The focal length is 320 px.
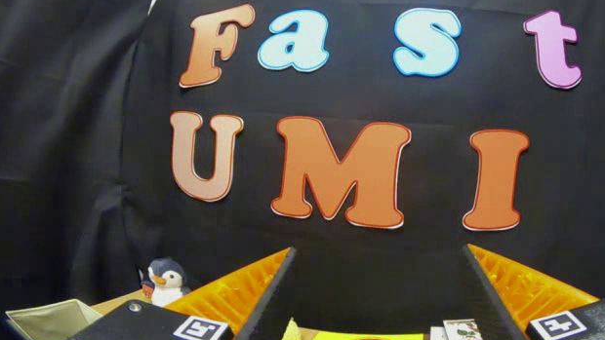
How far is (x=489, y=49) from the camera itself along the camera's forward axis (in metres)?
0.78

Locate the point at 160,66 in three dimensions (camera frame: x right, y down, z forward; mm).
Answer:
(-611, -445, 1172)

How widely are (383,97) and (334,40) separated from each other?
0.28 metres

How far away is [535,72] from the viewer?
72.9 centimetres

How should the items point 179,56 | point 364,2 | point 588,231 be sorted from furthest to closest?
point 179,56 → point 364,2 → point 588,231

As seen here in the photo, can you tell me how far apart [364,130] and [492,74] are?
0.43 m

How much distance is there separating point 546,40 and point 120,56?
1.67 metres

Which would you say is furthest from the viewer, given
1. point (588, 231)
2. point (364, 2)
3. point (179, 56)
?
point (179, 56)

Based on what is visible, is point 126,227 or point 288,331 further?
point 126,227

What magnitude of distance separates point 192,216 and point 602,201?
1.35 meters

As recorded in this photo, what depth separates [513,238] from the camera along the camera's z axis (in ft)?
2.44

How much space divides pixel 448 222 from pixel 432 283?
21.0 cm

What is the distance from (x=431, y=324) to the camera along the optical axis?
0.80m

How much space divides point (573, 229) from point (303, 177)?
0.83 metres

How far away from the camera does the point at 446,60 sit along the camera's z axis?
81.6 centimetres

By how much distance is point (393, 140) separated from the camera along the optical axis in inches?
33.44

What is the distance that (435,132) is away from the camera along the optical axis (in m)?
0.82

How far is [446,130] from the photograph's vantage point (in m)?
0.81

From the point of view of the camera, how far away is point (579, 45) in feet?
2.22

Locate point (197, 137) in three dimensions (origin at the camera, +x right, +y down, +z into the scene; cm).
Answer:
(-36.9, -11.4, 107.5)

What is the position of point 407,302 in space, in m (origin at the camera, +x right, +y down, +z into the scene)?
(0.272, 0.454, 0.825)

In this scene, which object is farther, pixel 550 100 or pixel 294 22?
pixel 294 22

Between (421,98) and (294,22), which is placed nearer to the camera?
(421,98)
